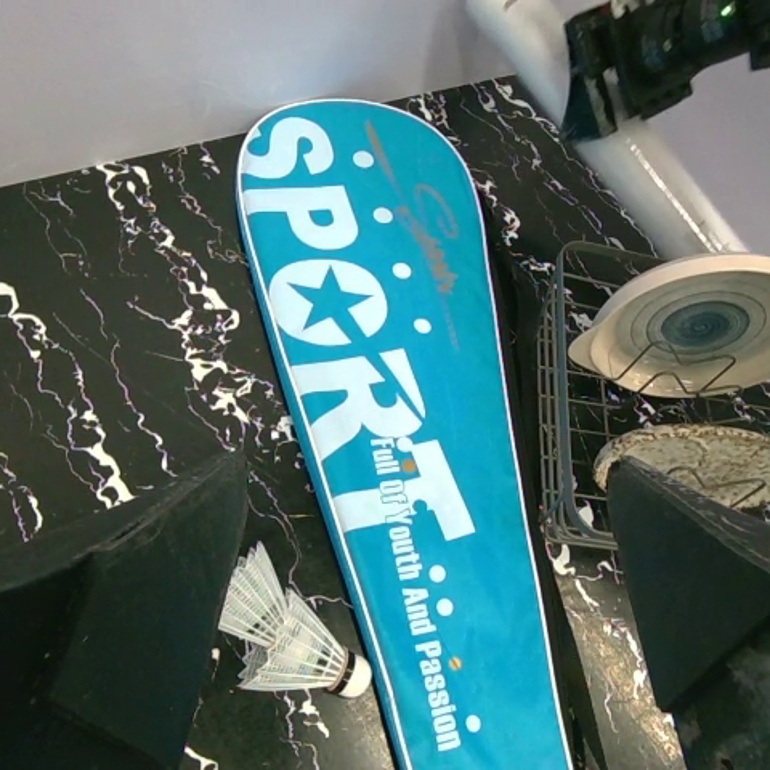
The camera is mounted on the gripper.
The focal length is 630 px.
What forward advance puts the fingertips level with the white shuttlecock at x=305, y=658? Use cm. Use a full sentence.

For the fingertips to be even with the white shuttlecock at x=305, y=658, the arm must advance 4.4 centimetres.

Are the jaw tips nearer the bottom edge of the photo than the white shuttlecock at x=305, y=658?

No.

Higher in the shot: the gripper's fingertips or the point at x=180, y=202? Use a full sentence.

The point at x=180, y=202 is higher in the shot.

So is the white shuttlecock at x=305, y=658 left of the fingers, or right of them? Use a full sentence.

The side of the gripper that the white shuttlecock at x=305, y=658 is on is the left.

